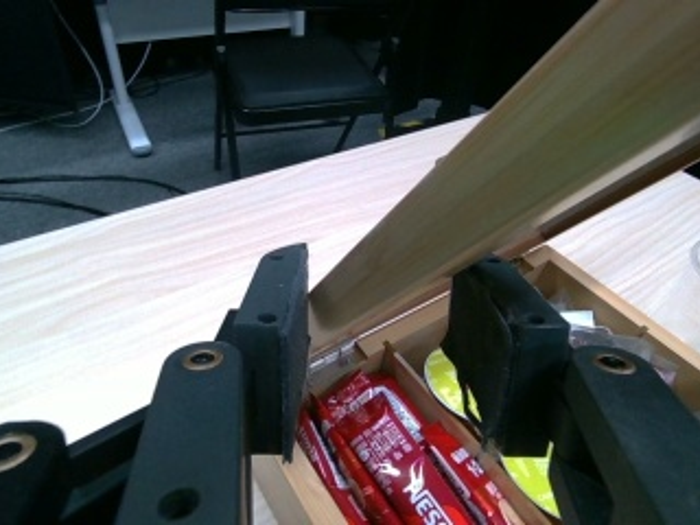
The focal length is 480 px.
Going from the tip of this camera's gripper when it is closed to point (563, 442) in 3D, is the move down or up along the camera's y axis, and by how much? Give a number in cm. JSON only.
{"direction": "down", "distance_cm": 2.0}

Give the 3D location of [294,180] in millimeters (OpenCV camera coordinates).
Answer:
(-58, -85, 490)

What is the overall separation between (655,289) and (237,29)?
1.94m

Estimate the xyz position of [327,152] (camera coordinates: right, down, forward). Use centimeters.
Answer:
(-8.4, -40.2, 173.0)

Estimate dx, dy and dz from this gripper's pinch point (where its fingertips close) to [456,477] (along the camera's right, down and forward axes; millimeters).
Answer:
(37, 83, 85)

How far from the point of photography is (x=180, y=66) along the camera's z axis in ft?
7.20

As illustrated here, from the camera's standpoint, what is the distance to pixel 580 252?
1.459ft

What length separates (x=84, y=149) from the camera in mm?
1641

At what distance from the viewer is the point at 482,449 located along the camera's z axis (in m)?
0.21

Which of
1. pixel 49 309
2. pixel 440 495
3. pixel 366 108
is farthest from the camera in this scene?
pixel 366 108

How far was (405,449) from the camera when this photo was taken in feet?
0.67

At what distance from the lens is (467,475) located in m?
0.20

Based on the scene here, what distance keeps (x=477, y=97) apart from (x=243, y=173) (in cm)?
88.3

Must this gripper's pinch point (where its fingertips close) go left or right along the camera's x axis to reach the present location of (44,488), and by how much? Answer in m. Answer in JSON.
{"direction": "left", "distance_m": 0.041}

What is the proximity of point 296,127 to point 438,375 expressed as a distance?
5.568ft

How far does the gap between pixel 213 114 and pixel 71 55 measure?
55.5 cm

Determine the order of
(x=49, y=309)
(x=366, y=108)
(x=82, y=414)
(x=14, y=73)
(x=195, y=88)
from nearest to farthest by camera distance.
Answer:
(x=82, y=414), (x=49, y=309), (x=366, y=108), (x=14, y=73), (x=195, y=88)

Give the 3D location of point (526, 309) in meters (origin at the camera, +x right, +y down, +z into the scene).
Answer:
(0.029, 0.008, 0.079)

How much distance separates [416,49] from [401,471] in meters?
1.72

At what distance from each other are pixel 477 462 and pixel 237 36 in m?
2.02

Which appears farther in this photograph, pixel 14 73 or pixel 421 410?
pixel 14 73

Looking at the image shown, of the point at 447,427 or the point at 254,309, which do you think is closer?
the point at 254,309

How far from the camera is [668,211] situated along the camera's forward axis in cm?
50.9

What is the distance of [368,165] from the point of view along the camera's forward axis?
52.5 cm

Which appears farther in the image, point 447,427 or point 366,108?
point 366,108

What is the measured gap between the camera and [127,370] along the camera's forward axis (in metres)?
0.31

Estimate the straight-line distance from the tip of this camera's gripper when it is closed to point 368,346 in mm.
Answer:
139
